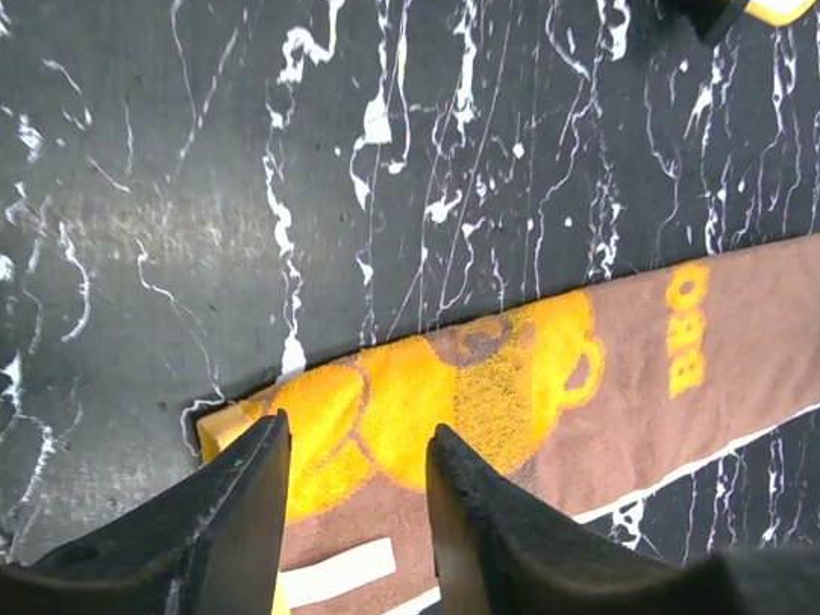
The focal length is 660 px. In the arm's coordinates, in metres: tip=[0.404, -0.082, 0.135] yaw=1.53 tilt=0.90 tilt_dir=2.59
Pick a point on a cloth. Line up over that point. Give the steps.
Cloth: at (604, 387)
Where the gripper would land: (197, 367)
Gap right in the picture ~ 0.220 m
Gap up in the picture ~ -0.027 m
Picture right, in the arm's axes = (cos(yaw), sin(yaw)) = (cos(1.53), sin(1.53)) = (0.041, 0.999)
Picture up, in the arm's axes = (-sin(yaw), cos(yaw)) = (-0.999, 0.041)
Move = gap right * picture right + gap up * picture up = 0.220 * (0.041, 0.999) + (-0.027) * (-0.999, 0.041) = (0.036, 0.219) m
Target = tip + move = (0.404, -0.082) + (0.036, 0.219) = (0.440, 0.137) m
Distance to move = sqrt(0.036**2 + 0.219**2) = 0.222 m
Already lined up (within 0.02 m)? 0.222 >= 0.02, so no
